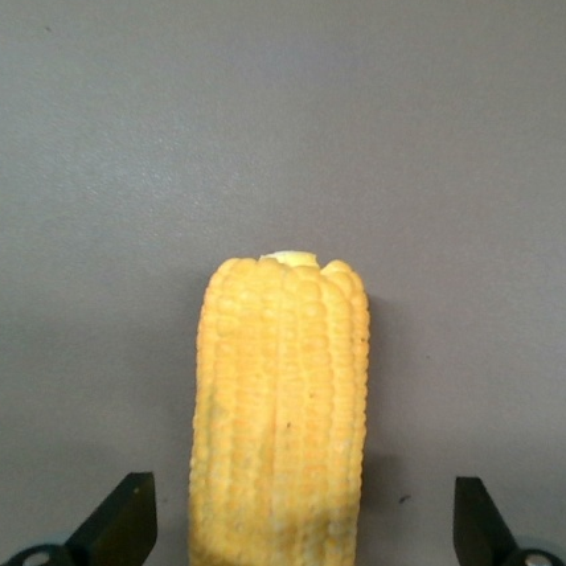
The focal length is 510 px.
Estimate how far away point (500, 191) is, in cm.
18.4
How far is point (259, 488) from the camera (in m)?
0.134
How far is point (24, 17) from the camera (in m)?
0.187
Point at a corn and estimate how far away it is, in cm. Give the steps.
Position in the image: (282, 343)
Endpoints: (194, 432), (362, 441)
Apparent size = sqrt((362 - 194)**2 + (441 - 432)**2) = 168 px
Real size ~ 4.7 cm
Depth = focal length * real size / apparent size = 510 * 4.7 / 168 = 14.3 cm
